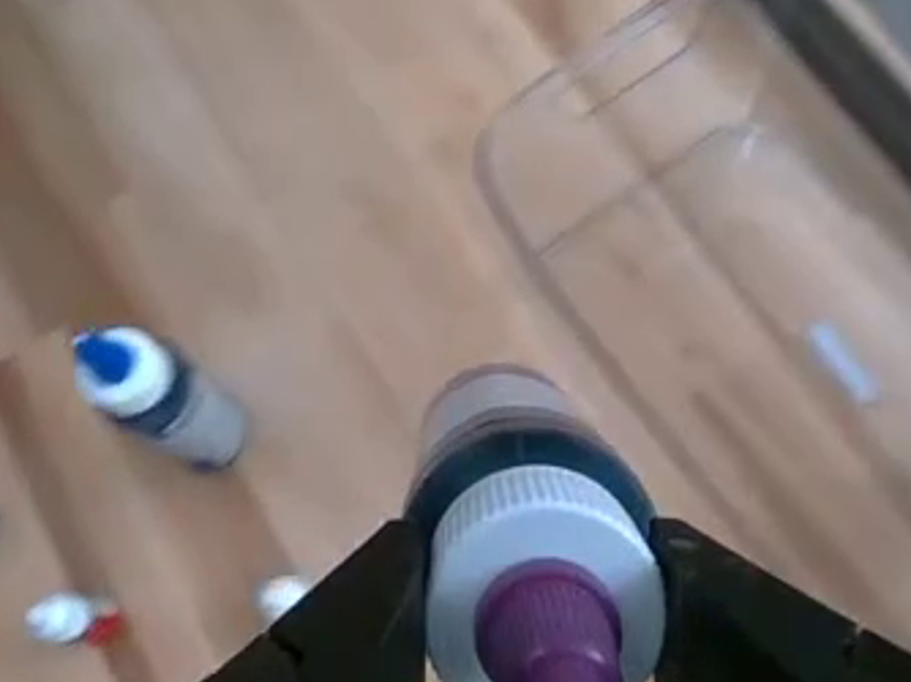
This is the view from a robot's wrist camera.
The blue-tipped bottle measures 3.2 centimeters across.
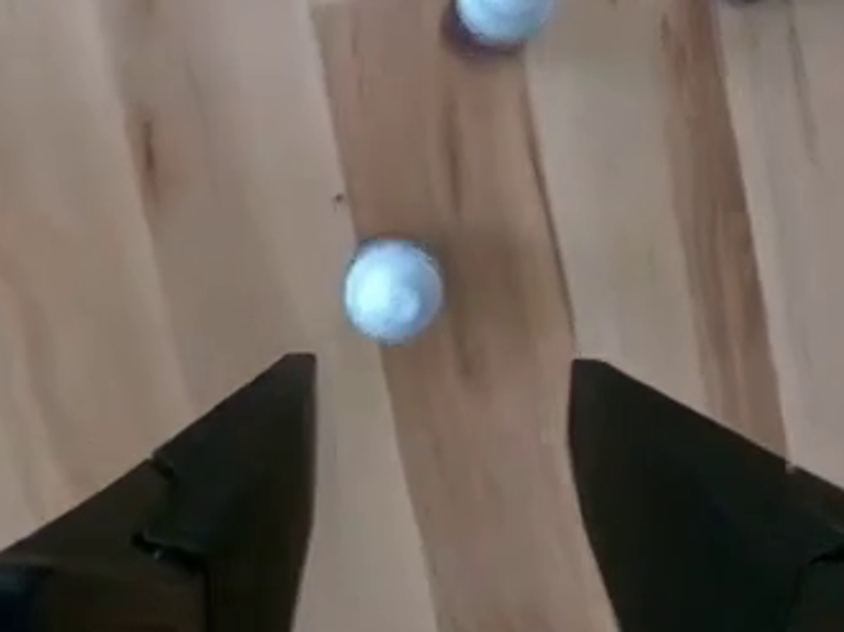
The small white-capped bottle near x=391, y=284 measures 1.7 centimeters across.
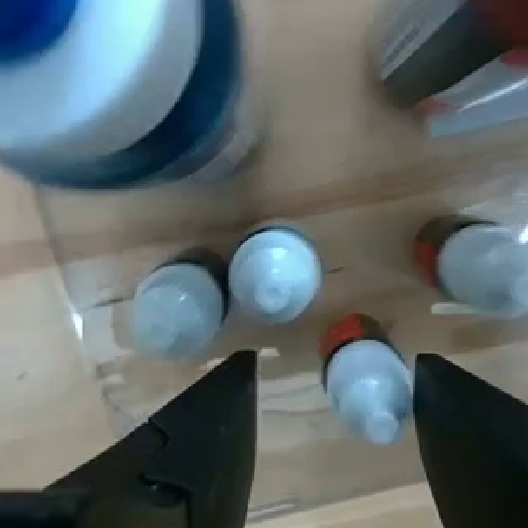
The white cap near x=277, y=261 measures 1.8 centimeters across.
